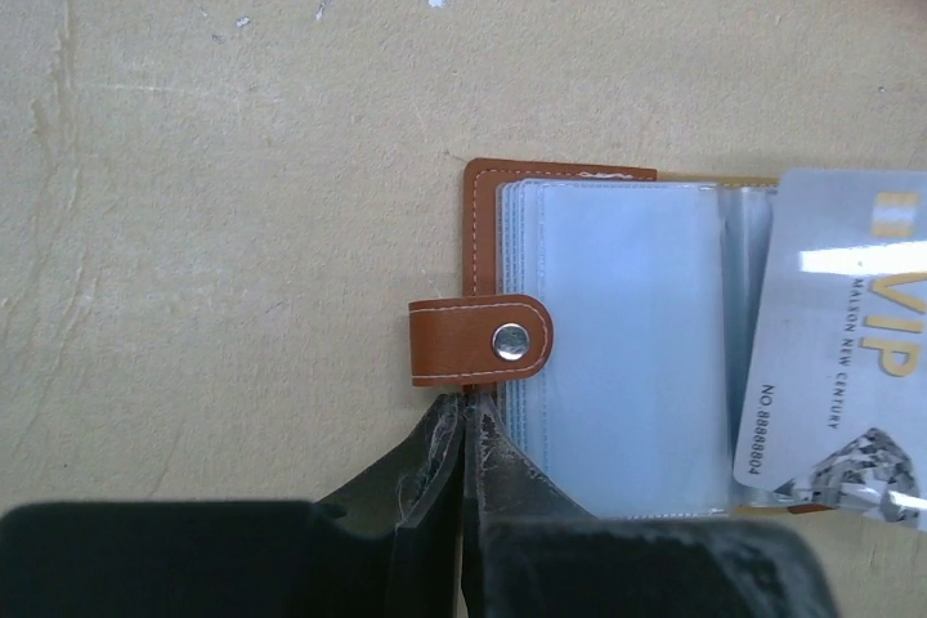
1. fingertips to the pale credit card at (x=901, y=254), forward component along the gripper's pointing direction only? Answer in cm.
1.7 centimeters
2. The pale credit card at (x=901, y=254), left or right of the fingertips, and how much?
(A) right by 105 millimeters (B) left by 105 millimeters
(A) right by 105 millimeters
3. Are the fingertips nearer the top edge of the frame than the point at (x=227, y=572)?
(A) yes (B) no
(A) yes
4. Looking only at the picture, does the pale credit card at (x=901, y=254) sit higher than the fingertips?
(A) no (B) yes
(B) yes
